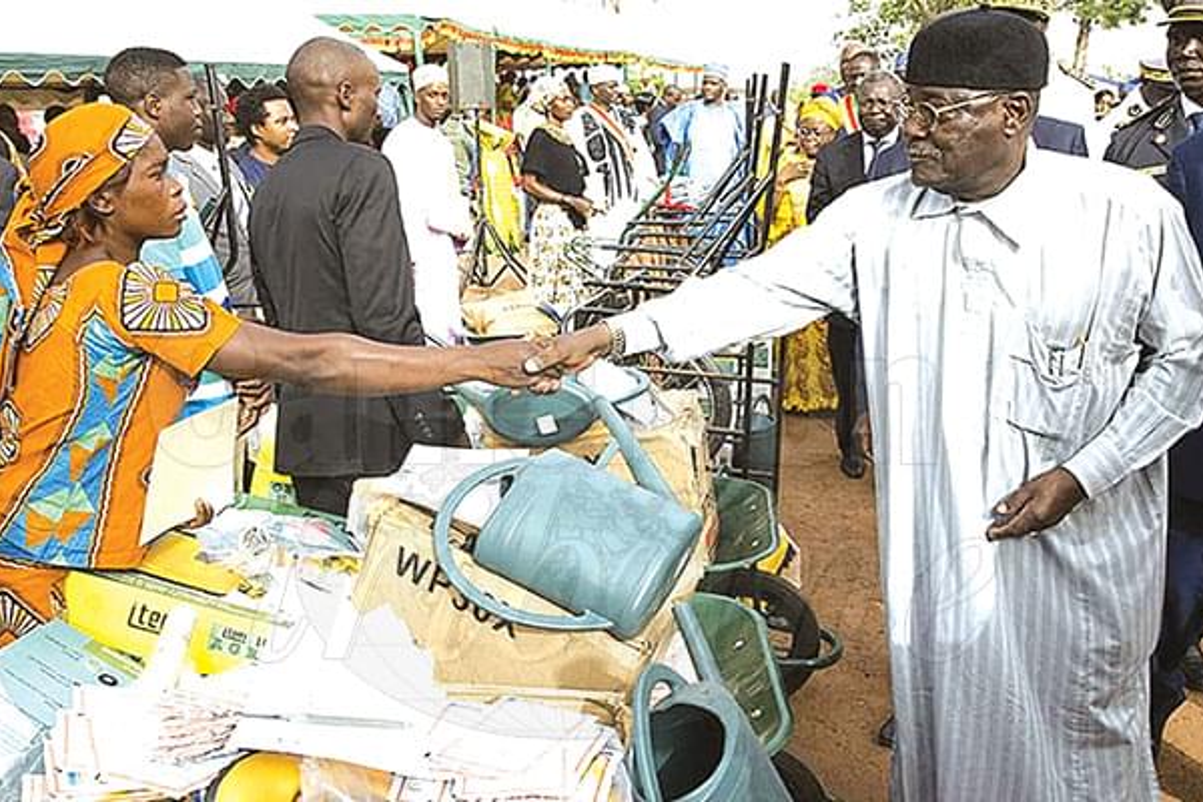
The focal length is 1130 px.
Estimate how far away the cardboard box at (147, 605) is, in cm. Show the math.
Edge pixels: (62, 590), (265, 649)
Actual span ≈ 35.1 cm
Span in pixels = √((265 - 62)² + (649 - 590)²) = 211 px
Depth = focal length · actual span / span in pixels = 1130 · 35.1 / 211 = 188.0 cm
